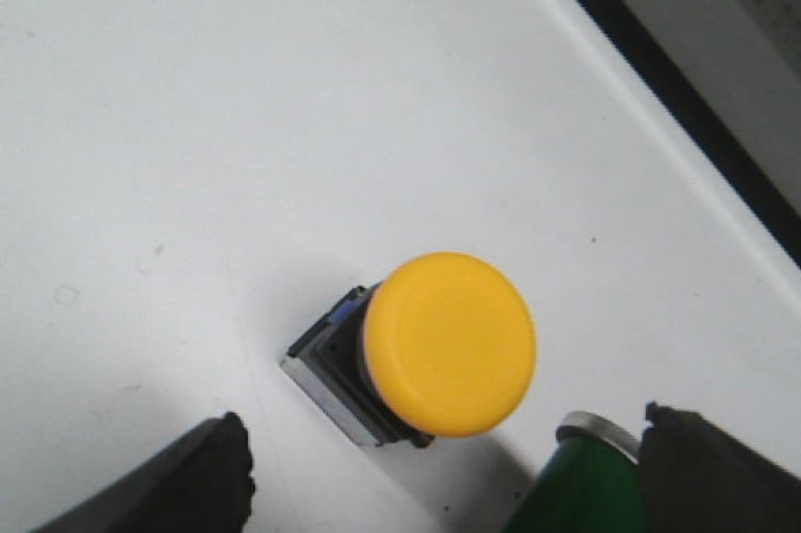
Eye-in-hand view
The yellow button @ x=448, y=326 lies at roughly 140mm from the camera.
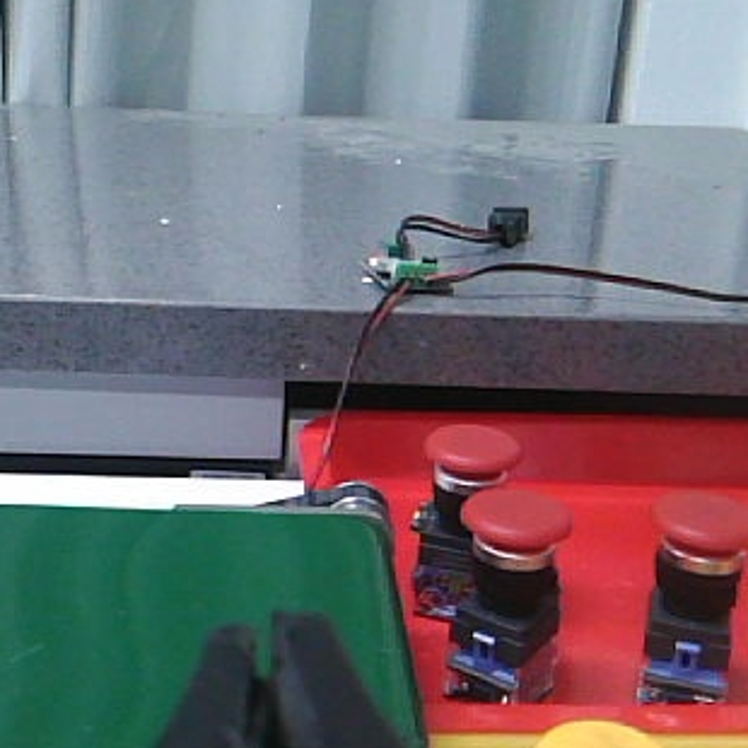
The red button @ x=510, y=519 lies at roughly 409mm from the camera.
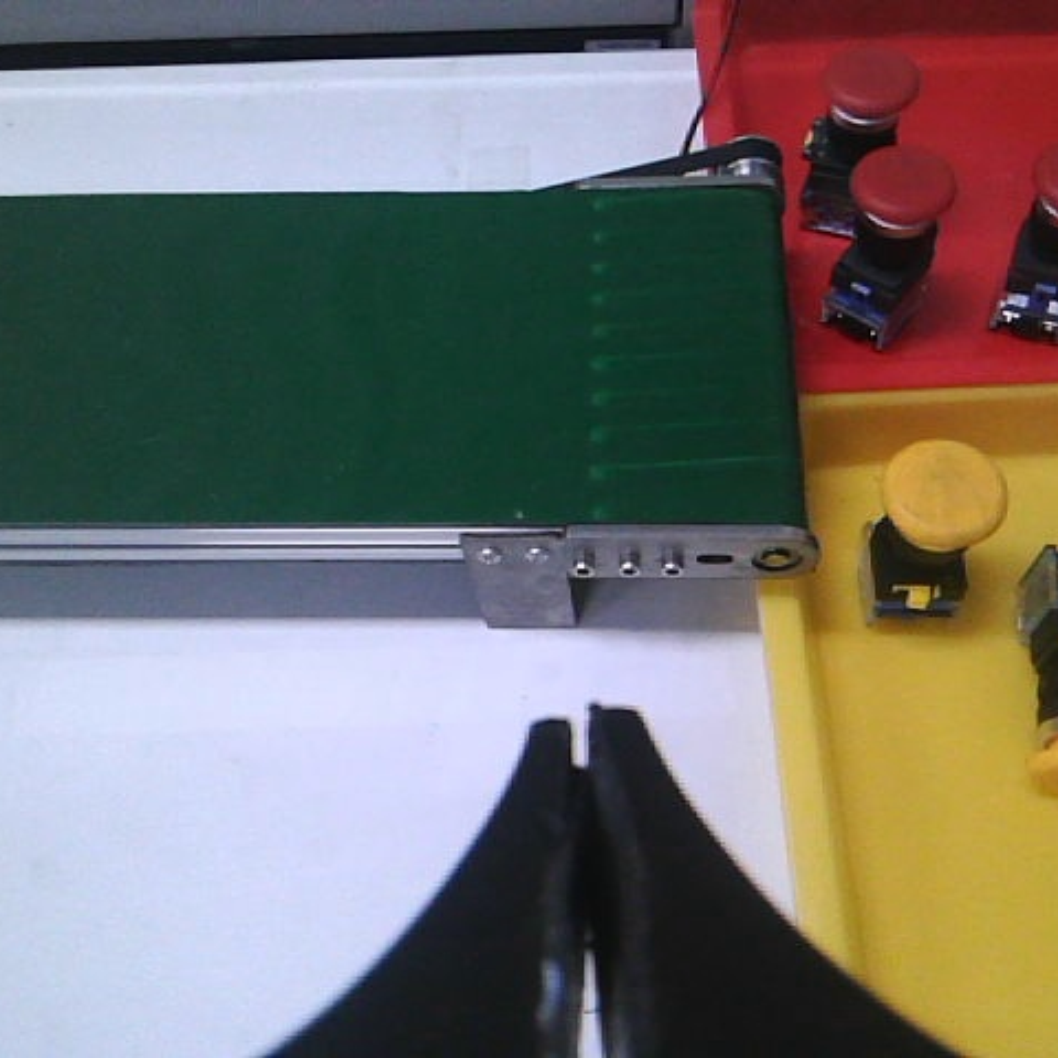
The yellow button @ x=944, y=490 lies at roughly 336mm from the camera.
